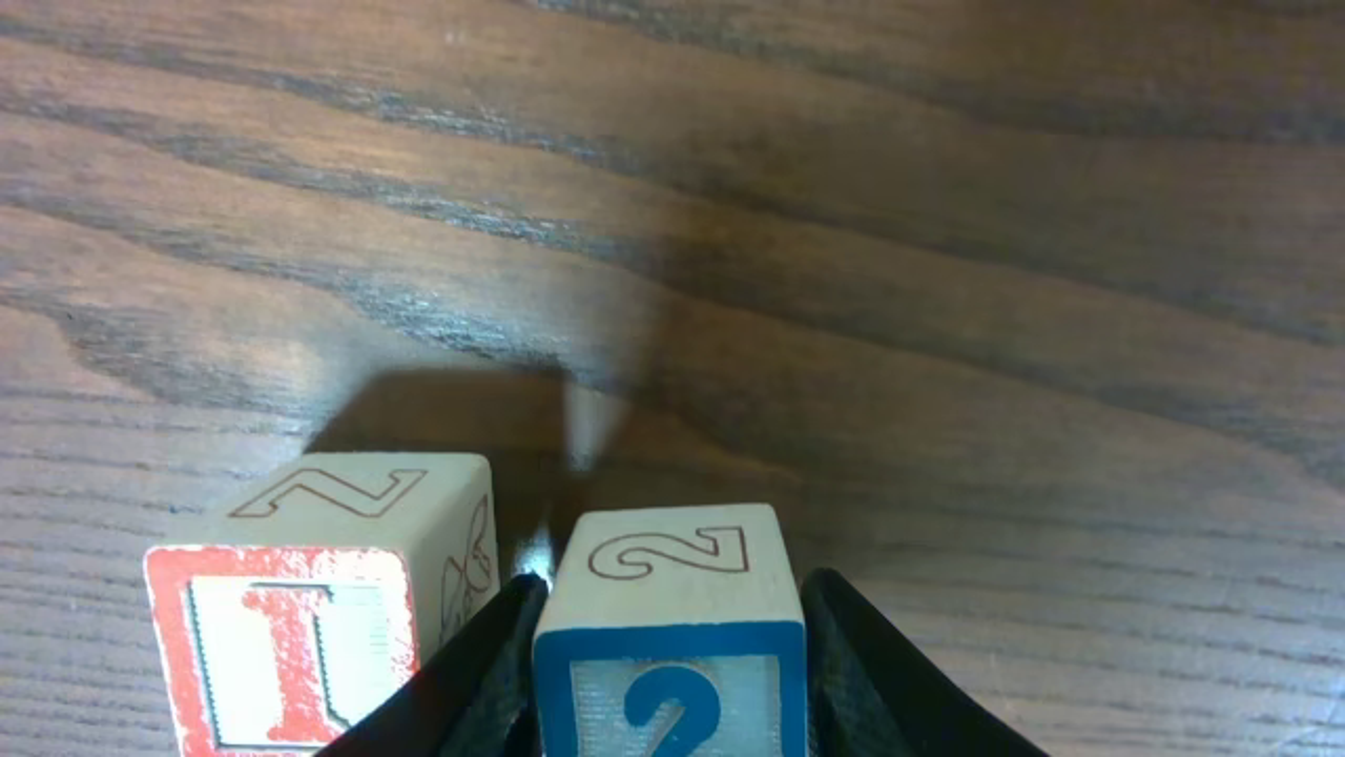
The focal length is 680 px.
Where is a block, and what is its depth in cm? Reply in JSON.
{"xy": [669, 644], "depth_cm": 7.4}
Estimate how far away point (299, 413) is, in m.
0.101
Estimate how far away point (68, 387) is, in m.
0.101
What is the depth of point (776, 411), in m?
0.098
